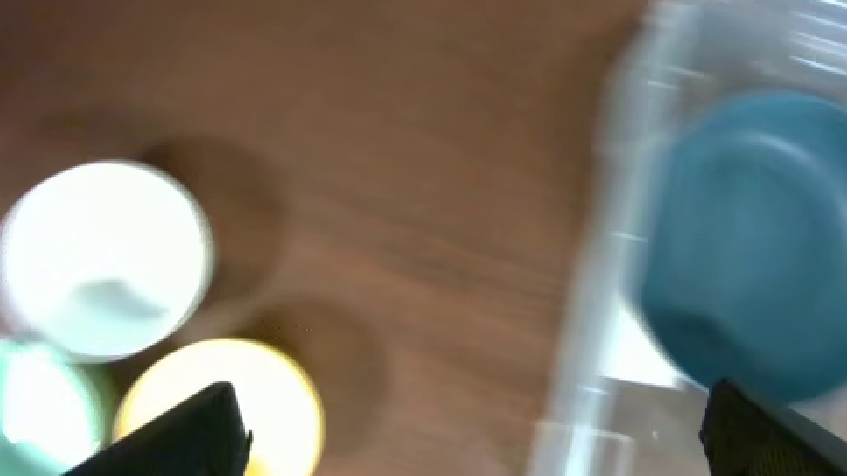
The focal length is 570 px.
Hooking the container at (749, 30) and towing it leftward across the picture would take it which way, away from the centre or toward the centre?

toward the centre

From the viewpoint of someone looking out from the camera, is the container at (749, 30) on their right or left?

right

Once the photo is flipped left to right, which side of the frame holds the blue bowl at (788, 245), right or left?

left

